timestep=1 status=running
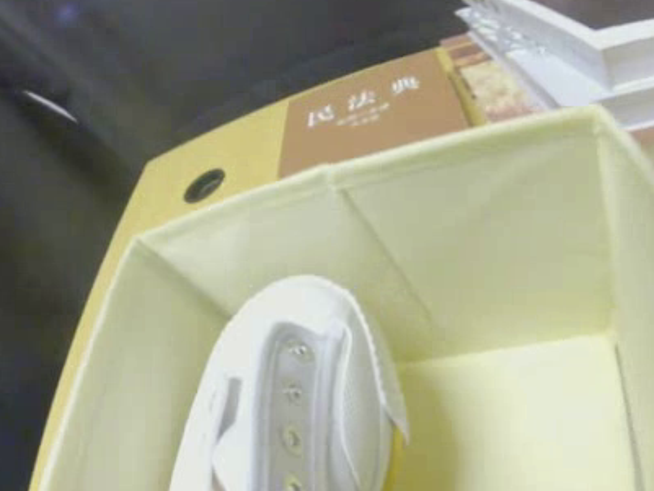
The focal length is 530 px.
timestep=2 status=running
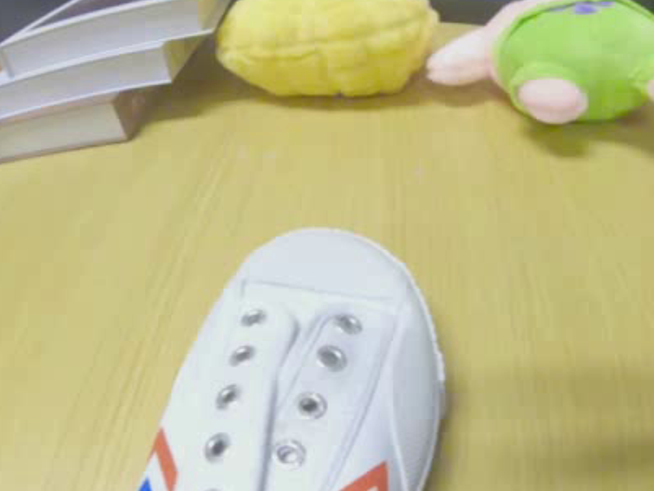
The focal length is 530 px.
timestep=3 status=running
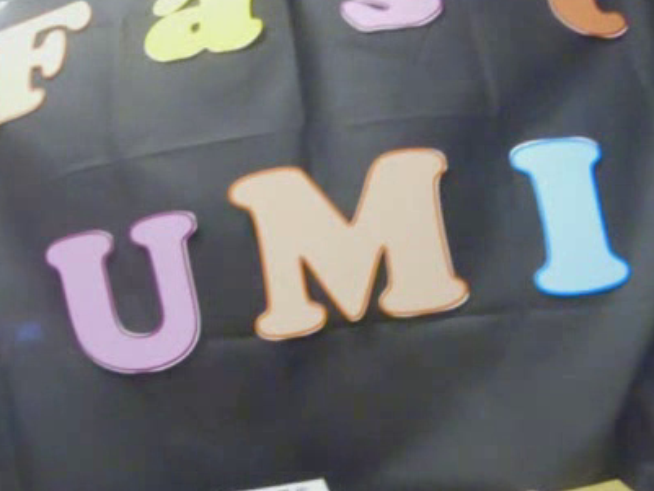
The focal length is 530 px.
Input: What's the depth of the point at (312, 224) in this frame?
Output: About 36.1 inches.
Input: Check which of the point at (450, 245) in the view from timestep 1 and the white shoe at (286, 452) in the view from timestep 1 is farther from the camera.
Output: The point at (450, 245) in the view from timestep 1.
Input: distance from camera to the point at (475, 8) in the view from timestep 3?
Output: About 36.5 inches.
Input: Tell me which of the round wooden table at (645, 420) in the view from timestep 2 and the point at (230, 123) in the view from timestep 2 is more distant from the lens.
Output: The point at (230, 123) in the view from timestep 2.
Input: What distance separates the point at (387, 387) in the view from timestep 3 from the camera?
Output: About 34.6 inches.
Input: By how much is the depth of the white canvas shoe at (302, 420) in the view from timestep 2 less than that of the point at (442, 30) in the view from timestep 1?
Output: 22.8 inches.
